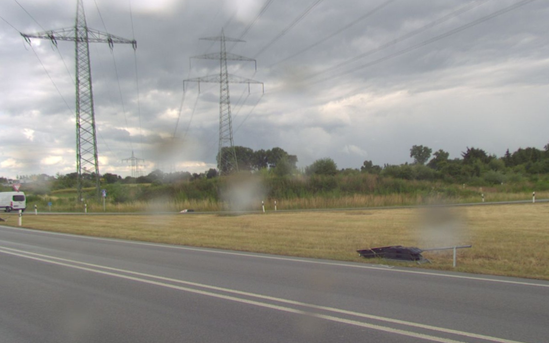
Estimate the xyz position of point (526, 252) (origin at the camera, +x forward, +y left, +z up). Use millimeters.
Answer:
(11578, -6520, -2046)

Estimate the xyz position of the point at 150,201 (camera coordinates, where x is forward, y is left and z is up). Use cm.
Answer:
(6199, 1694, -400)

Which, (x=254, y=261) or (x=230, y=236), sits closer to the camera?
(x=254, y=261)

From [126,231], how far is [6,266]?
1340cm

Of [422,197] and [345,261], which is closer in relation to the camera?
[345,261]

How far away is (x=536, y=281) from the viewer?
7910 millimetres

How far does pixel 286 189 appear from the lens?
5955 centimetres

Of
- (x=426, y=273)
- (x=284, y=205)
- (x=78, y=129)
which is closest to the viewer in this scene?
(x=426, y=273)

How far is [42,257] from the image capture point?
12.9m

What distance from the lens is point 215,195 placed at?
59.8m

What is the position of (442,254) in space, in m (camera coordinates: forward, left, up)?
(12.13, -4.57, -2.20)

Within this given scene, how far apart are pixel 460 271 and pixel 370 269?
1.80 metres

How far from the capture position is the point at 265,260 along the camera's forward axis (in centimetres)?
1145

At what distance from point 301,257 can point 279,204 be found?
44466 mm

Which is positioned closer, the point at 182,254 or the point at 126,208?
the point at 182,254

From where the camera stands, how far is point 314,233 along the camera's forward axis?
63.9 feet

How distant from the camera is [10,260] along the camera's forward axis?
483 inches

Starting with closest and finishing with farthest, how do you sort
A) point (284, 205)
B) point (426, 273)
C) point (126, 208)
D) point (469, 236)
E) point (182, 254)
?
point (426, 273) < point (182, 254) < point (469, 236) < point (284, 205) < point (126, 208)

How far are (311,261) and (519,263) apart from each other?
4823 mm

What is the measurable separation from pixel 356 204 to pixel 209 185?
65.3ft

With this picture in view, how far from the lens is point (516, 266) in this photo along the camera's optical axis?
10025 millimetres

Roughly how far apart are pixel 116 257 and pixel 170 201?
48.6 m

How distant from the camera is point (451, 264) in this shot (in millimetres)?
10643
